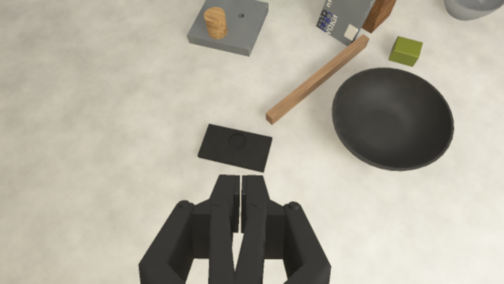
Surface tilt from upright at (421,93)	28 deg
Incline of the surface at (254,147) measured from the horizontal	0 deg
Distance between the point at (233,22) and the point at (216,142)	8.4 inches
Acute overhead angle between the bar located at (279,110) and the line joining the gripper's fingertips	42 deg
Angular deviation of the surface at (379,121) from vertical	90 deg
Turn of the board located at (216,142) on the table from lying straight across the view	15 deg
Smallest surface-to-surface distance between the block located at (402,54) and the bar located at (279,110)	1.5 inches
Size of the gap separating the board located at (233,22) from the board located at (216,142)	5.3 inches
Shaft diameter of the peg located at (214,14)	1.3 inches
